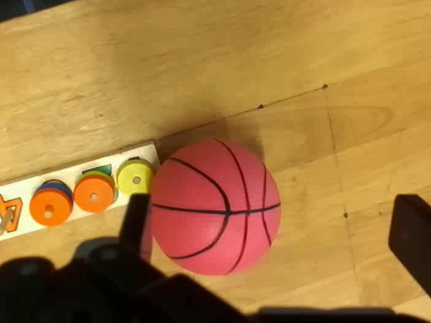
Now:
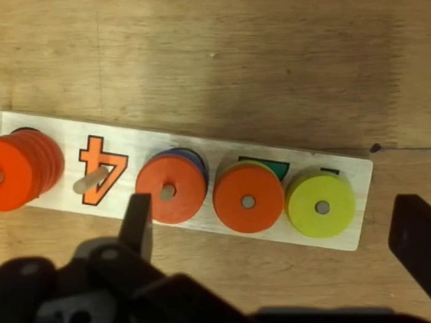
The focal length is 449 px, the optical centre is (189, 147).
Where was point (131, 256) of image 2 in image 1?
on the gripper
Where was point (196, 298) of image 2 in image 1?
on the gripper
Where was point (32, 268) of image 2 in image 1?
on the gripper
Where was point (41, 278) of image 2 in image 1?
on the gripper
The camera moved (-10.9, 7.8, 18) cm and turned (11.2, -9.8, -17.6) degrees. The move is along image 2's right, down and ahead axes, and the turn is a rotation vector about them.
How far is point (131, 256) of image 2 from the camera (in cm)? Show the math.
In image 1: it moves with the camera, so can't triangulate
Estimated depth ≈ 11.5 cm
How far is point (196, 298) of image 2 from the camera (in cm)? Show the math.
In image 1: it moves with the camera, so can't triangulate
Estimated depth ≈ 9.1 cm
